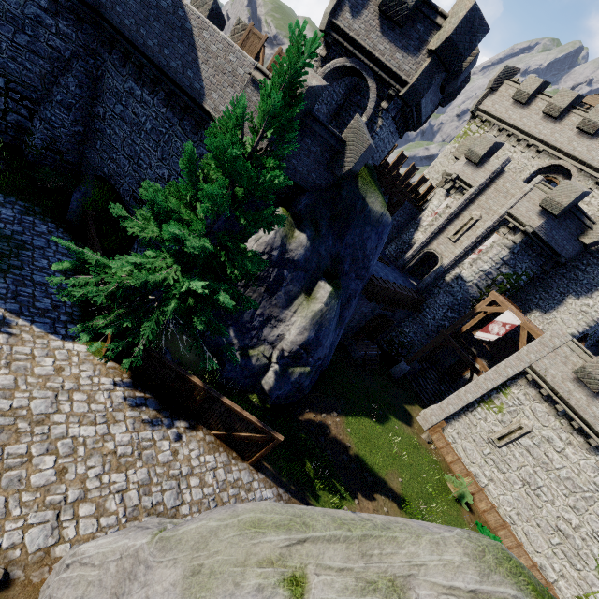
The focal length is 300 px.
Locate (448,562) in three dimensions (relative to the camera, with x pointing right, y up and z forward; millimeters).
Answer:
(1622, -2862, 3254)

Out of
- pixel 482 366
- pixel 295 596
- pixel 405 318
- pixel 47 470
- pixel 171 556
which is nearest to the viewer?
pixel 295 596

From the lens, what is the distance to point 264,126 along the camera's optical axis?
754cm

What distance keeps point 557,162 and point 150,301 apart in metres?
30.5

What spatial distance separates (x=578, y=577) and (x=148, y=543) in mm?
23580

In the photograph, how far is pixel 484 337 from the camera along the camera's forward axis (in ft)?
67.4

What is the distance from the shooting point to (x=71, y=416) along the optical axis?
7461 millimetres

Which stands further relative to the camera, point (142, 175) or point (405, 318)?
point (405, 318)

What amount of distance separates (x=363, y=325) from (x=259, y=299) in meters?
11.7

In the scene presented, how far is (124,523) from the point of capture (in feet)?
22.1

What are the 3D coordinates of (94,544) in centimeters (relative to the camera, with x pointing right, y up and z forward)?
(-320, -381, 467)

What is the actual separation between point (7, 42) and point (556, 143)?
34.8 meters

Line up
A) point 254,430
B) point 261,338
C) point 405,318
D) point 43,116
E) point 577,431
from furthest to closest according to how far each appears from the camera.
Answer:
point 405,318, point 577,431, point 43,116, point 261,338, point 254,430

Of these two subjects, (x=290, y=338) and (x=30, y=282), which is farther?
(x=290, y=338)

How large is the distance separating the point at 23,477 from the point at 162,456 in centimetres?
307

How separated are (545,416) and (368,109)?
65.0ft

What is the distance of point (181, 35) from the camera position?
12.2m

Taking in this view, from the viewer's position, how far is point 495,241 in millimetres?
22281

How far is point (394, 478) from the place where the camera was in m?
16.2

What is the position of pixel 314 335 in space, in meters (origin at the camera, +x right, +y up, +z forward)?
(0.70, -1.74, 14.44)

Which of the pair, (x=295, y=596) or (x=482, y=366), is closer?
(x=295, y=596)

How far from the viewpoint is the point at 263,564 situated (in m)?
3.61

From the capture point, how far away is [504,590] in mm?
3025
